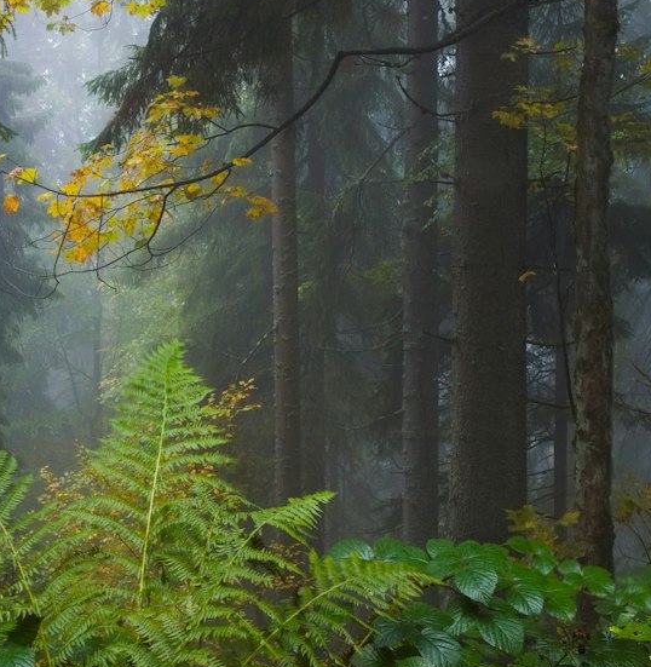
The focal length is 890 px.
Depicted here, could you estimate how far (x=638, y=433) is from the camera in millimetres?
23843

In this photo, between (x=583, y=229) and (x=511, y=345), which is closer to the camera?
(x=583, y=229)

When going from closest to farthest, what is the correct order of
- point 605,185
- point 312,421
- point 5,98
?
point 605,185
point 312,421
point 5,98

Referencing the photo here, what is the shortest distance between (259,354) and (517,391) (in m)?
8.89

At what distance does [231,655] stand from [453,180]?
16.9 ft

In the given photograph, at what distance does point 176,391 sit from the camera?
6.89ft

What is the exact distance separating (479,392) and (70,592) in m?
4.60

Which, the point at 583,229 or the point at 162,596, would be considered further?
the point at 583,229

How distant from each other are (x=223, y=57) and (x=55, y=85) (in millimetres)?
40038

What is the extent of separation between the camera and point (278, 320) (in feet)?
33.0

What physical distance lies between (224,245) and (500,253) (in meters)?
9.97

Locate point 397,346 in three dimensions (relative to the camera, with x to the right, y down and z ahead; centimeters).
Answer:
(99, 19, 1248)

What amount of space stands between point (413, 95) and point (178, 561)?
10268mm

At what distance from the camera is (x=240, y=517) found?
1.99m

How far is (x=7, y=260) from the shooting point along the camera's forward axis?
55.4 ft

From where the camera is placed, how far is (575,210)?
4.55 metres

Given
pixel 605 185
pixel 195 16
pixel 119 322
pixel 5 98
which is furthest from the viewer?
pixel 119 322

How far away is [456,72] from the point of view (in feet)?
21.5

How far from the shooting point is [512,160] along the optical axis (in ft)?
20.6

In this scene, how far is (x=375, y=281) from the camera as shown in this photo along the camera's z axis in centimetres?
1324

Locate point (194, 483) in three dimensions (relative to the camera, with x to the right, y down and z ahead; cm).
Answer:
(-28, 32, 187)

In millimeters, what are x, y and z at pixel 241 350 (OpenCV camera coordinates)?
(-1446, 294, 15022)

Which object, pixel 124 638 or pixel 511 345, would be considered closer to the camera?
pixel 124 638
